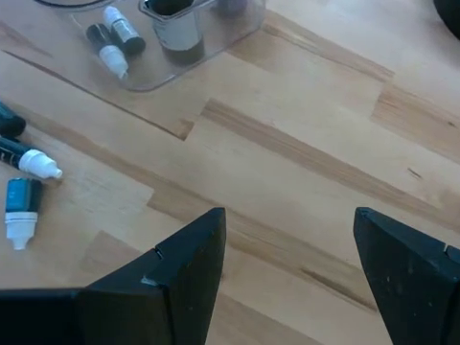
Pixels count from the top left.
Ignoring sideways offset, the white cap at [21, 220] is ahead of the fingertips along the approach axis by 8.7 cm.
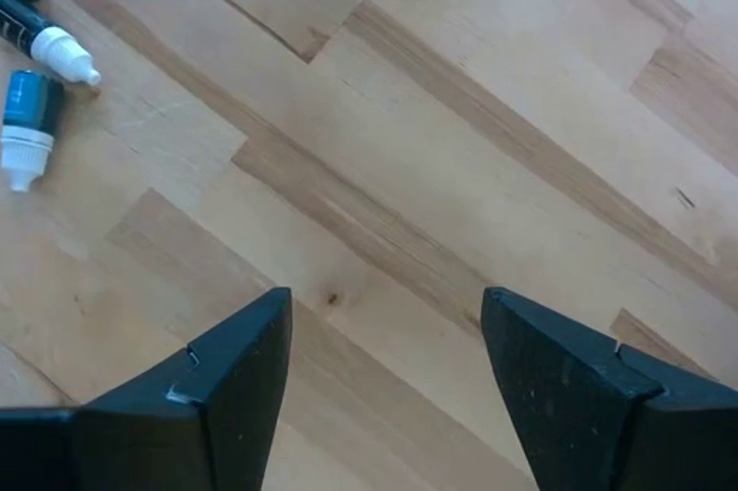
Ignoring sideways offset, the white cap at [26, 144] is ahead of the fingertips along the approach axis by 8.9 cm.
